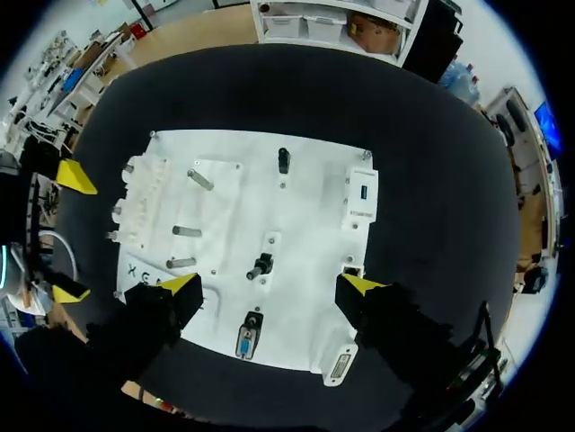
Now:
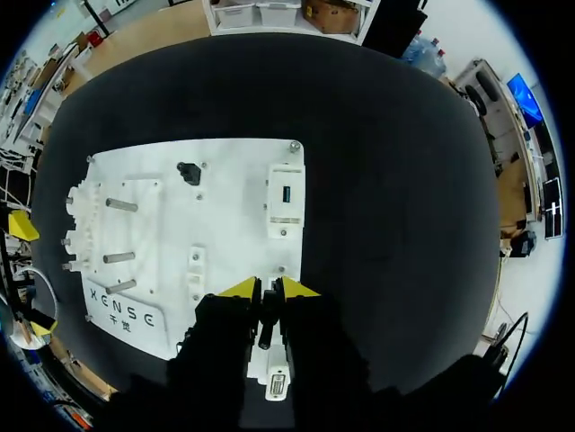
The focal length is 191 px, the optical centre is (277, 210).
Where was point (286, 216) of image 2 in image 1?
[362, 211]
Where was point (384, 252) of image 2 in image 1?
[426, 255]
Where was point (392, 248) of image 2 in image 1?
[432, 253]
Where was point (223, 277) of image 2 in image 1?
[295, 263]
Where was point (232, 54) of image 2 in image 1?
[304, 64]
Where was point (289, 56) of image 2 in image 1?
[355, 75]
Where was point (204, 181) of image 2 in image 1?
[290, 171]
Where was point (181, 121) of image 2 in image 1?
[259, 115]
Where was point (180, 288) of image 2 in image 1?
[245, 271]
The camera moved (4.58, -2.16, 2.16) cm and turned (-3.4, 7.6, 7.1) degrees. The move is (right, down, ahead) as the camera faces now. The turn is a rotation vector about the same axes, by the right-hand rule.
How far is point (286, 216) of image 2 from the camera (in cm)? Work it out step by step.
Match in image 1: (362, 211)
Lens distortion: too large to triangulate
Depth ~ 13.9 cm
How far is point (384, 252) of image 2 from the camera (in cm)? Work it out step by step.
Match in image 1: (426, 255)
Lens distortion: too large to triangulate
Depth ~ 17.2 cm
